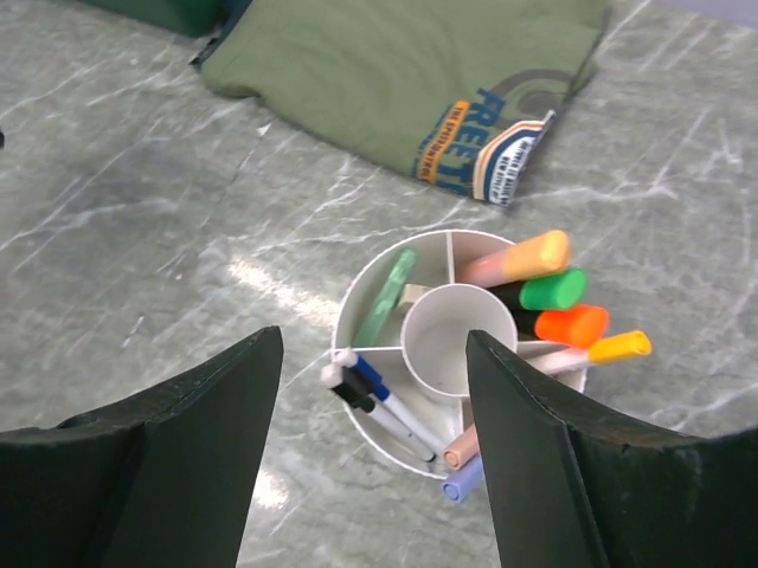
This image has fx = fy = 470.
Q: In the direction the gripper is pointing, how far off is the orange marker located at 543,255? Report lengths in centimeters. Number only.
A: 8
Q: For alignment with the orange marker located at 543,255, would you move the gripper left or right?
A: right
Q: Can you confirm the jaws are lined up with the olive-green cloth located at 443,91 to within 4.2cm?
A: No.
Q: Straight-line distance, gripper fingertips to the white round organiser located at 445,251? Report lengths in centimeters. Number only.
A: 17
